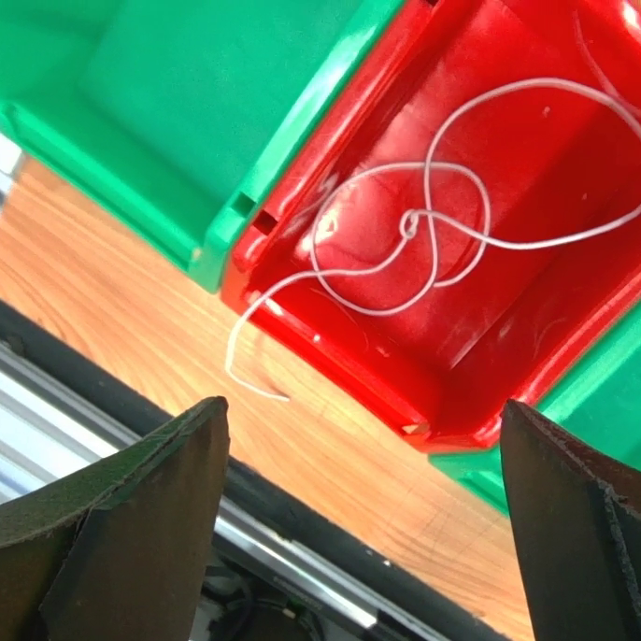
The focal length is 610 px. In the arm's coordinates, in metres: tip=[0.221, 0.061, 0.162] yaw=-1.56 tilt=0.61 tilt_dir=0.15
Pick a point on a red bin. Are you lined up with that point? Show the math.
Red bin: at (481, 347)
Where the gripper would land, going straight down: (397, 298)
Offset right in the image ≈ 0.041 m
Offset up in the image ≈ -0.021 m
Image right, in the arm's axes = (cos(yaw), sin(yaw)) = (cos(-1.56), sin(-1.56)) = (0.011, -1.000)
Image up, in the arm's axes = (-sin(yaw), cos(yaw)) = (1.000, 0.011)
Move = offset right × image right + offset up × image up = 0.041 × (0.011, -1.000) + (-0.021) × (1.000, 0.011) = (-0.021, -0.041) m
New position = tip + move = (0.221, 0.061) + (-0.021, -0.041) = (0.200, 0.020) m
Distance to move = √((-0.021)² + (-0.041)²) = 0.046 m
Lined up (within 0.02 m)? 0.046 ≥ 0.02, so no
